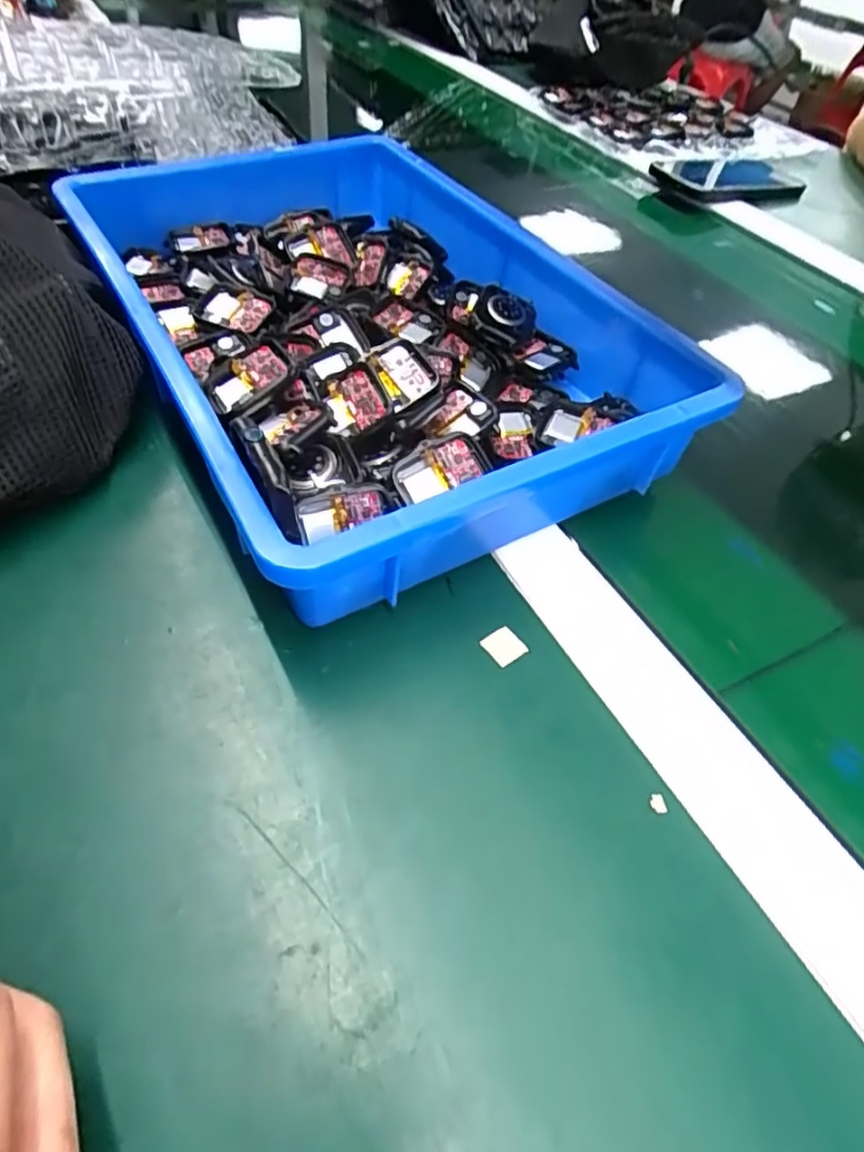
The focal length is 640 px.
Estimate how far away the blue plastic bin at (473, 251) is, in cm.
38.6
